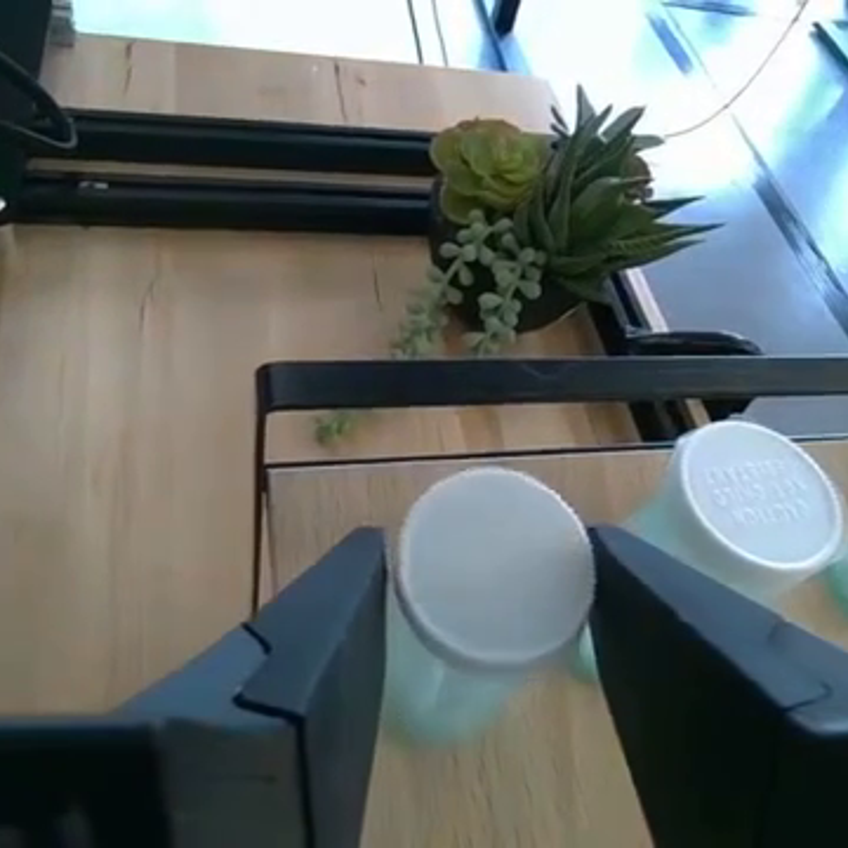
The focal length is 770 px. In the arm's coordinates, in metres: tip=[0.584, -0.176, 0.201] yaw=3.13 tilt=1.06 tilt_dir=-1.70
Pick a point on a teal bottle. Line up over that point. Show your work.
Teal bottle: at (486, 599)
Where the gripper would land: (498, 555)
Offset right in the picture ≈ -0.004 m
Offset up in the picture ≈ -0.010 m
Picture right, in the arm's axes = (cos(yaw), sin(yaw)) = (cos(3.13), sin(3.13)) = (-1.000, 0.012)
Picture up, in the arm's axes = (-sin(yaw), cos(yaw)) = (-0.012, -1.000)
Move = offset right · picture right + offset up · picture up = -0.004 · (-1.000, 0.012) + (-0.010) · (-0.012, -1.000) = (0.004, 0.010) m
New position = tip + move = (0.584, -0.176) + (0.004, 0.010) = (0.588, -0.166) m
Length of the move = √(0.004² + 0.010²) = 0.011 m
Already lined up (within 0.02 m)? 0.011 < 0.02, so yes
